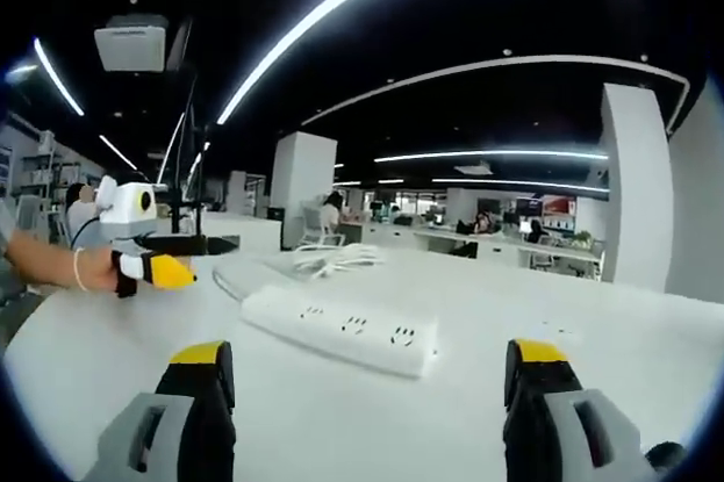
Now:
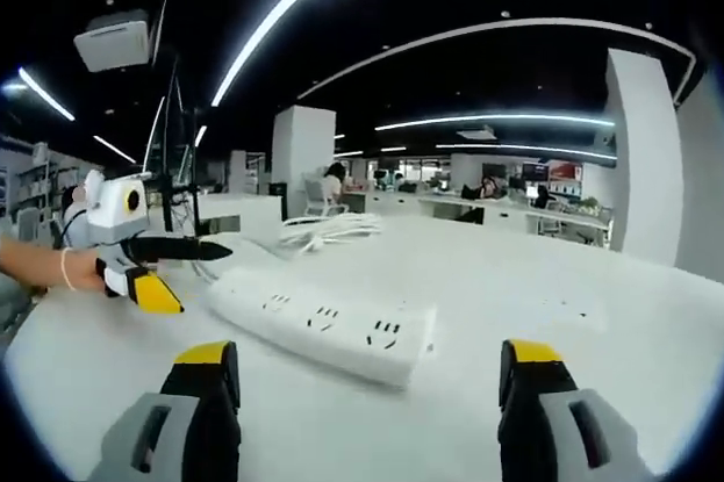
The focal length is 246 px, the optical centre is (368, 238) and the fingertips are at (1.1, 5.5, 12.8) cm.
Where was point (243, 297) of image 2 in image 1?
[276, 309]
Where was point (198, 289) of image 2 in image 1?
[226, 303]
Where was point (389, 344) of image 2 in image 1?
[407, 343]
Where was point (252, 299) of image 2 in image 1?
[285, 311]
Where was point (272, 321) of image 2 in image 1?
[303, 327]
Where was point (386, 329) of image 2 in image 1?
[404, 333]
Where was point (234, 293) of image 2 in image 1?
[267, 306]
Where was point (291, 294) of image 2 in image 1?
[321, 307]
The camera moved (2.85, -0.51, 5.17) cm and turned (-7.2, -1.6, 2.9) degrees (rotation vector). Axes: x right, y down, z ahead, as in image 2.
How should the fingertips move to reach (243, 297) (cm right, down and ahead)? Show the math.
In image 1: (276, 309)
Lens distortion: too large to triangulate
Depth: about 19.5 cm
Right of the camera: about -11.1 cm
Down from the camera: about 5.3 cm
From the fingertips = (right, down, depth) - fingertips = (-11.1, 5.3, 19.5) - (1.1, 5.5, 12.8) = (-12.2, -0.2, 6.7) cm
Would closing now pinch that exact spot? no
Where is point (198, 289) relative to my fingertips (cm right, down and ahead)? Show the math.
In image 1: (226, 303)
Lens distortion: too large to triangulate
Depth: about 25.1 cm
Right of the camera: about -21.4 cm
Down from the camera: about 6.4 cm
From the fingertips = (right, down, depth) - fingertips = (-21.4, 6.4, 25.1) - (1.1, 5.5, 12.8) = (-22.5, 0.9, 12.3) cm
Would closing now pinch that exact spot? no
